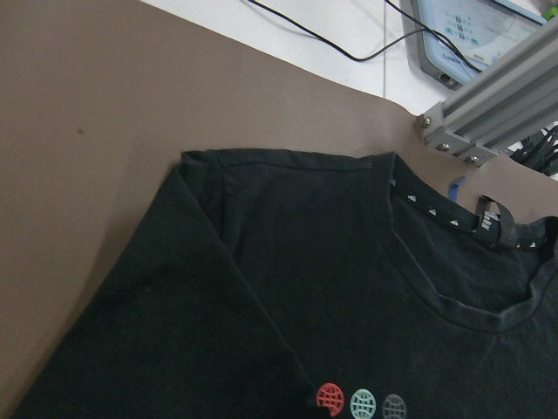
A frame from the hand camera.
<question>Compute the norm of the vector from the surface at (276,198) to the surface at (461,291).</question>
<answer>About 158mm</answer>
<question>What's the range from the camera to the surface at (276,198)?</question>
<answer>About 263mm</answer>
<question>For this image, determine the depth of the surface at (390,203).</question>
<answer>About 298mm</answer>
